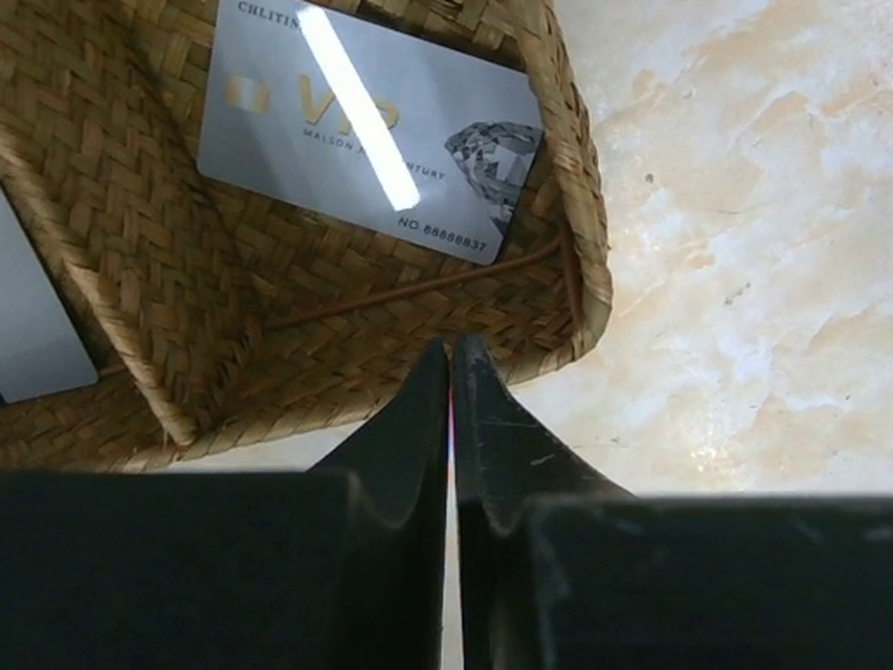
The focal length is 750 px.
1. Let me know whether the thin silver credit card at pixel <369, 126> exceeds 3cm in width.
Yep
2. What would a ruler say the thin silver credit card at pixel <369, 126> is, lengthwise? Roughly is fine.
Around 9cm
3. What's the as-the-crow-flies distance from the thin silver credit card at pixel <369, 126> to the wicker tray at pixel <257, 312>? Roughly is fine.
Around 7cm
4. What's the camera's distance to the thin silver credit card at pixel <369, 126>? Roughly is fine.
Around 19cm
